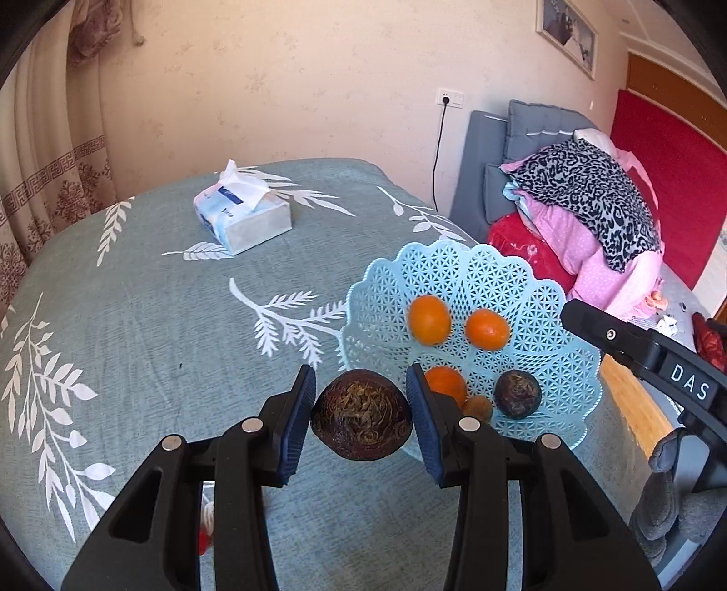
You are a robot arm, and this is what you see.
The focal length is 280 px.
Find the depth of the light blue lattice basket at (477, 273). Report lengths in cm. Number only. 26.4
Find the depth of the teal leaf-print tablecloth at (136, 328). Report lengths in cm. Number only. 21.8
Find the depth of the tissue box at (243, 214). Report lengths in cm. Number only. 28.9
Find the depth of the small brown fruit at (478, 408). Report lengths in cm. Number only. 17.5
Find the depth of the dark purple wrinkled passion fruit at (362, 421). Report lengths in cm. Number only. 9.5
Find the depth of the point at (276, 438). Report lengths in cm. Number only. 6.9
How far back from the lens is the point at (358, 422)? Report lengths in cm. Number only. 9.5
